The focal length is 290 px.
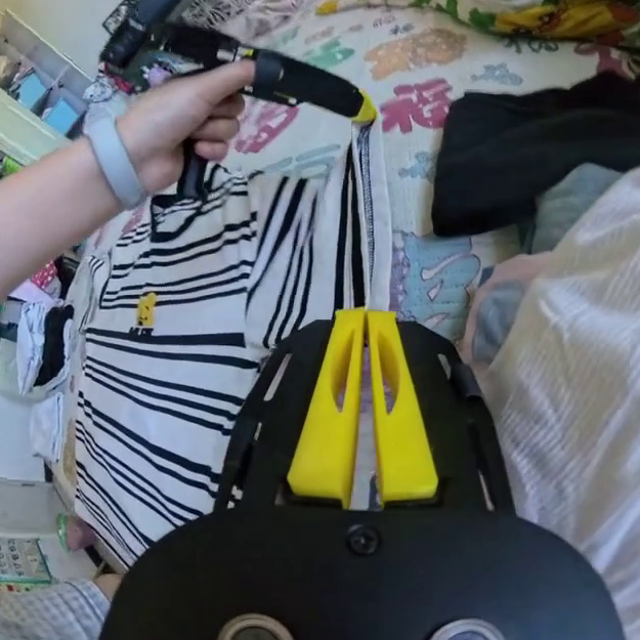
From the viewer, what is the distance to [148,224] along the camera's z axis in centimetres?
53.6

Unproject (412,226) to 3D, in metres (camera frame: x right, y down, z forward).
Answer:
(0.086, -0.090, 0.257)

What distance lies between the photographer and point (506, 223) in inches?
8.03

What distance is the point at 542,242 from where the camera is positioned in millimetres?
164

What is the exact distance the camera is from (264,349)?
292 mm

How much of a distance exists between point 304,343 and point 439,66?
48.8cm

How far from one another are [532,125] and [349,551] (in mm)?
309

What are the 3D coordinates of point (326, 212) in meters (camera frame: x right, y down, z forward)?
(0.004, -0.118, 0.305)

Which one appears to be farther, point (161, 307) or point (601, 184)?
point (161, 307)

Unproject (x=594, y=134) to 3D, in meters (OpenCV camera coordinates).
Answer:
(0.202, -0.146, 0.124)

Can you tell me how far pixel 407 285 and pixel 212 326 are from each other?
0.753ft

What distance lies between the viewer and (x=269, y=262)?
0.322 m

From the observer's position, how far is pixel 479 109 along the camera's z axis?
23.4 centimetres

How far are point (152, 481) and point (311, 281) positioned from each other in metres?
0.346

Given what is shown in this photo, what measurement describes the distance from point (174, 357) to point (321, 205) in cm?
26.5

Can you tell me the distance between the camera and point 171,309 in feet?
1.279

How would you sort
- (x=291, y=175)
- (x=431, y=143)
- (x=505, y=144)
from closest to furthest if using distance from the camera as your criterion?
(x=505, y=144) → (x=431, y=143) → (x=291, y=175)

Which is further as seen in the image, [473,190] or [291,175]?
[291,175]

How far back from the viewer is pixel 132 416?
375 mm

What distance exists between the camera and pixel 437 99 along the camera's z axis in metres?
0.293

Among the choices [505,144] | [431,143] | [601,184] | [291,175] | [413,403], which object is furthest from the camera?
[291,175]

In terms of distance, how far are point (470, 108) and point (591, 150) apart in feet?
0.542

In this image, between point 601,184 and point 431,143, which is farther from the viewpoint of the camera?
point 431,143
